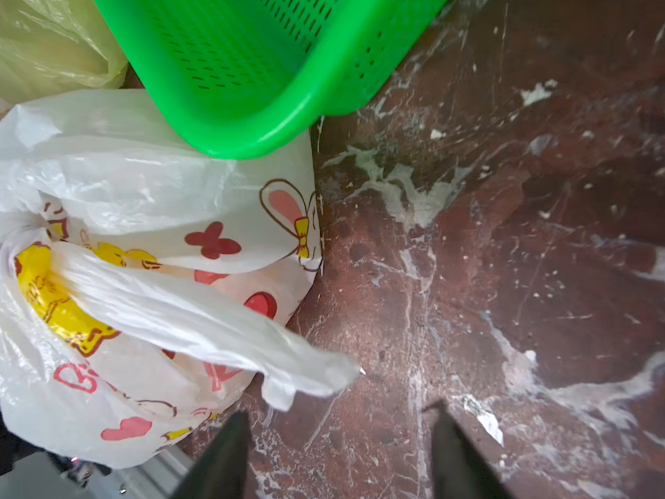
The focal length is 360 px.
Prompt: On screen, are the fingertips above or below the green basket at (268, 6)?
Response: below

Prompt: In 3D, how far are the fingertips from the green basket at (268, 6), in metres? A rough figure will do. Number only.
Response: 0.26

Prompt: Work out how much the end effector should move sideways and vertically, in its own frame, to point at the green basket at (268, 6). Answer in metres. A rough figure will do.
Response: left: 0.05, then up: 0.10

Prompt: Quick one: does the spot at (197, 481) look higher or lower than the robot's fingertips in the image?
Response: lower

